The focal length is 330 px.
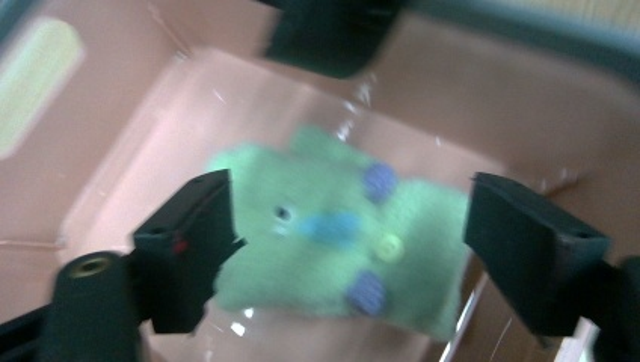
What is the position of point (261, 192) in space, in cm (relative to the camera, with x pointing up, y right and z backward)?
(-0.4, -2.3, -12.7)

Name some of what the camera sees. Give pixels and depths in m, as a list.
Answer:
- green fuzzy glove [317, 255]: 0.121 m
- pink bin [489, 97]: 0.125 m

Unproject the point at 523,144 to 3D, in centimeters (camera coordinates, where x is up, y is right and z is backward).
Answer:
(1.6, 8.6, -13.8)

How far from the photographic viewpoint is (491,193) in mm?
84

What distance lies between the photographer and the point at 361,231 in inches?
4.77

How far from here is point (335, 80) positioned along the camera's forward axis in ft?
0.596

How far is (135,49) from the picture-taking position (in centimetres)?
20.5

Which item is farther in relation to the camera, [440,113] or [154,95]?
[154,95]

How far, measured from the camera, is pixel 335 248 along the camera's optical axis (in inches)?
4.75

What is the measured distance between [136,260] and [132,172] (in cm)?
17.5

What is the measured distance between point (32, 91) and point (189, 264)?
174mm

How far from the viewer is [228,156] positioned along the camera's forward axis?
0.130m

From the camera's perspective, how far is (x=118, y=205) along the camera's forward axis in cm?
21.0

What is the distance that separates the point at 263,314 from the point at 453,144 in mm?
133

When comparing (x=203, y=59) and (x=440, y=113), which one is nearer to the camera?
(x=440, y=113)

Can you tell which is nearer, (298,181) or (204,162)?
(298,181)

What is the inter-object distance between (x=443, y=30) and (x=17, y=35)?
0.639ft

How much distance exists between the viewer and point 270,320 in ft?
0.557
